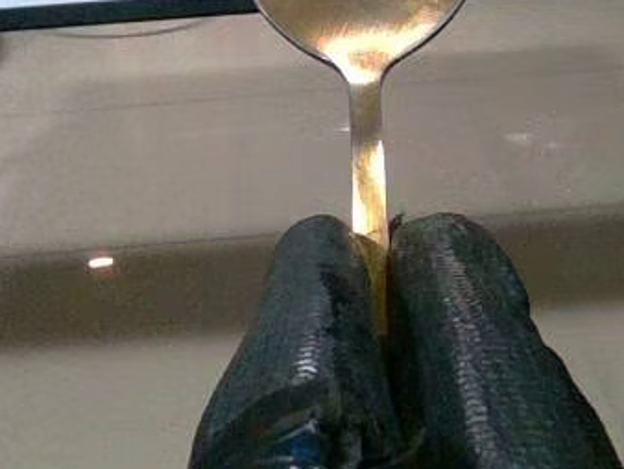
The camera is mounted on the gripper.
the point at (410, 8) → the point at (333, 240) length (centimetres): 4
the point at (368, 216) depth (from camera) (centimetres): 11
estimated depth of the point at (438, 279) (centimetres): 8
